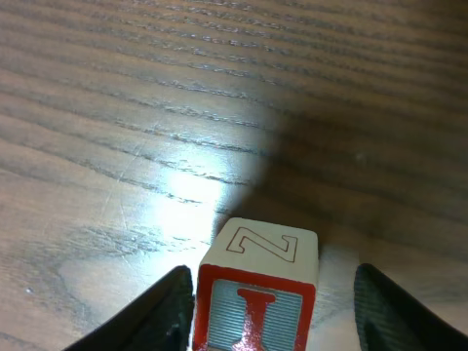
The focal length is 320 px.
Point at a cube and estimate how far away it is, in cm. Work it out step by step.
Pixel: (258, 267)
Edge pixels: (198, 283), (315, 292)
Size in the image = sqrt((315 - 198)^2 + (292 - 283)^2) = 117 px
Physical size ≈ 3.0 cm
Distance from the camera = focal length * physical size / size in the image = 320 * 3.0 / 117 = 8.2 cm
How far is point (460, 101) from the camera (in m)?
0.090
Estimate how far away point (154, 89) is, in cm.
10.0
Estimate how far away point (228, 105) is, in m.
0.099
